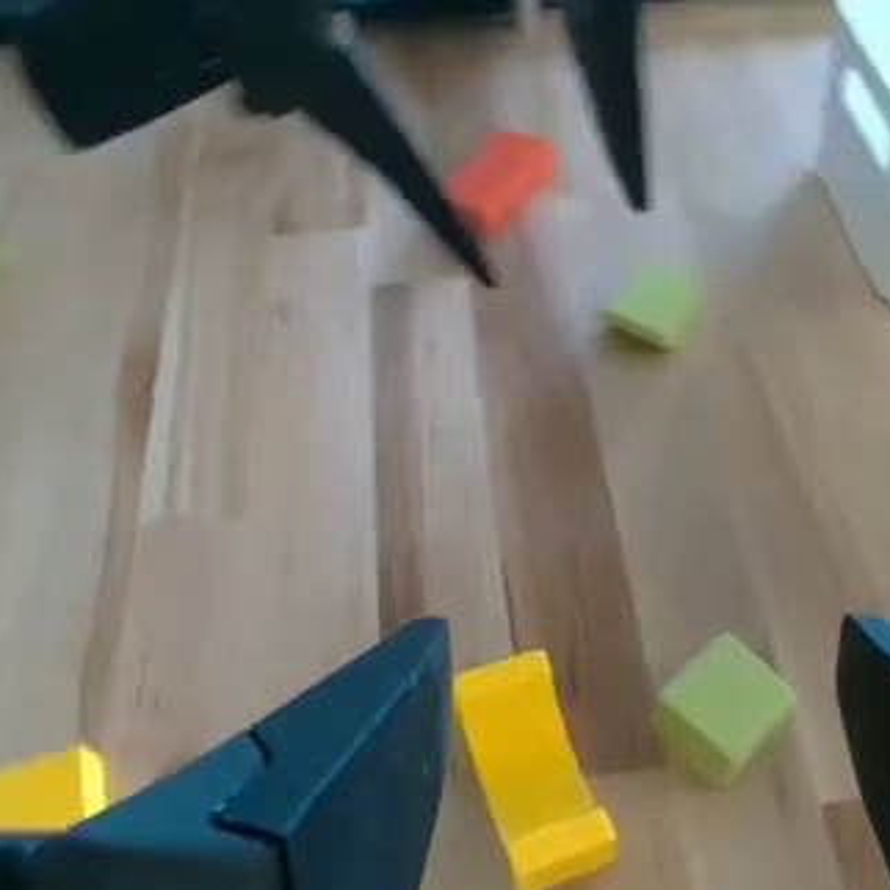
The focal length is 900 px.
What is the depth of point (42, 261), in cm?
41.0
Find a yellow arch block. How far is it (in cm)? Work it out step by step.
Location: (556, 827)
Endpoints: (499, 663), (571, 878)
Apparent span = sqrt((571 - 499)^2 + (878 - 663)^2) = 227 px
Actual span ≈ 6.4 cm
Depth = focal length * actual span / apparent span = 900 * 6.4 / 227 = 25.4 cm
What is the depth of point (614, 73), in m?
0.226
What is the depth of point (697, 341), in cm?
38.7
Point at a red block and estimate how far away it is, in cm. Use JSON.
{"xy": [507, 175], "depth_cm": 42.9}
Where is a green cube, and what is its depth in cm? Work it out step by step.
Location: (722, 714)
Endpoints: (680, 673), (756, 749)
Apparent span = sqrt((756 - 680)^2 + (749 - 673)^2) = 107 px
Actual span ≈ 3.1 cm
Depth = focal length * actual span / apparent span = 900 * 3.1 / 107 = 26.1 cm
